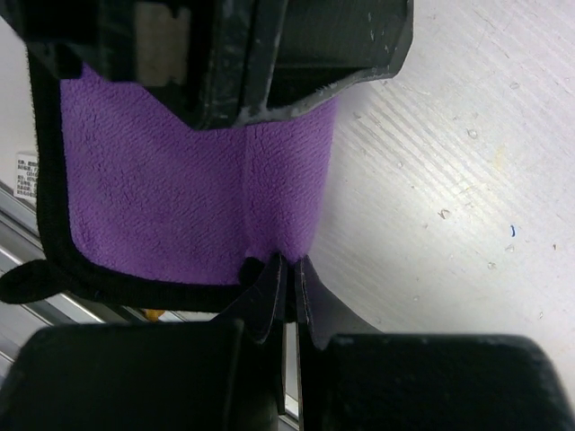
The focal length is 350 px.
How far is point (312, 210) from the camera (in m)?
0.14
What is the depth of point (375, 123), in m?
0.15
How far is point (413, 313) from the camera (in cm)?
15.9
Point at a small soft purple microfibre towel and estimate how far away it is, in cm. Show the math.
Pixel: (172, 202)
Endpoints: (66, 166), (321, 201)
Span in the image = √((321 − 66)² + (201 − 166)²) = 257 px
Physical span ≈ 10.6 cm
Distance from the camera = focal length × physical span ÷ span in the image = 350 × 10.6 ÷ 257 = 14.4 cm
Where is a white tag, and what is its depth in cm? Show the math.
Pixel: (27, 161)
Endpoints: (24, 198), (27, 151)
Span in the image = √((27 − 24)² + (198 − 151)²) = 47 px
Physical span ≈ 2.2 cm
Distance from the camera = focal length × physical span ÷ span in the image = 350 × 2.2 ÷ 47 = 16.4 cm
